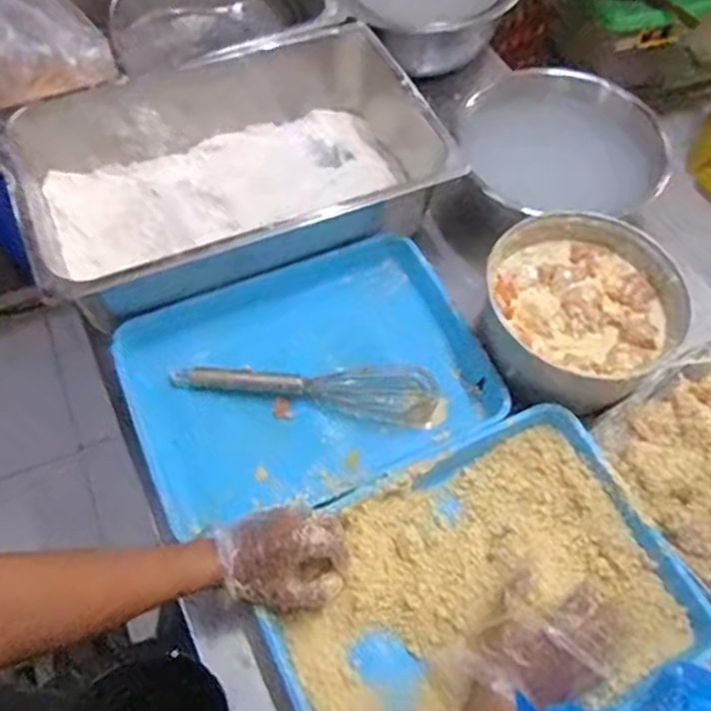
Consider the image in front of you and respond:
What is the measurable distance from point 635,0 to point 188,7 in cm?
135.0

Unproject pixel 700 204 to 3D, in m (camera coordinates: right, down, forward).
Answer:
(1.043, -0.458, 2.069)

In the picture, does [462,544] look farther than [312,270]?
No

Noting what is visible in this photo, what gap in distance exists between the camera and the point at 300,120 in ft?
3.41

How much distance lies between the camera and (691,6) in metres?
1.85

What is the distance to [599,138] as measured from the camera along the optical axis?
958 mm

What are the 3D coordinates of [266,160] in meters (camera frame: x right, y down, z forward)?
(-0.135, -0.295, 1.032)

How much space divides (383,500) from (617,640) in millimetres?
268

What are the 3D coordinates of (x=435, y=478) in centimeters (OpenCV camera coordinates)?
(9.1, 13.9, 77.2)

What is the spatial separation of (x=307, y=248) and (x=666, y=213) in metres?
1.59

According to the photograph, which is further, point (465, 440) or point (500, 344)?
point (500, 344)

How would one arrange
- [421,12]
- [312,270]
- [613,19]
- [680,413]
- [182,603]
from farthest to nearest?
[613,19] > [421,12] > [312,270] > [680,413] > [182,603]

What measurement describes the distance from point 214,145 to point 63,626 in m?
0.72

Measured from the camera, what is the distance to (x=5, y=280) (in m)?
1.63

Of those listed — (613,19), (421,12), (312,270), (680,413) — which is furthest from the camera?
(613,19)

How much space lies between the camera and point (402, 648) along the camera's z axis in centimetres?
70.3

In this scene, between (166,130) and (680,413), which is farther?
(166,130)

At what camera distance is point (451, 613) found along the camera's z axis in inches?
27.69

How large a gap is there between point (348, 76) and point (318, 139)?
0.10 meters

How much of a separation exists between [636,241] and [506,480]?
32.8 cm

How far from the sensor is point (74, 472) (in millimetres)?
1713

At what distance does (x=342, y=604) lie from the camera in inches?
27.29

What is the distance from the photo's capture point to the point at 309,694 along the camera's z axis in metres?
0.65
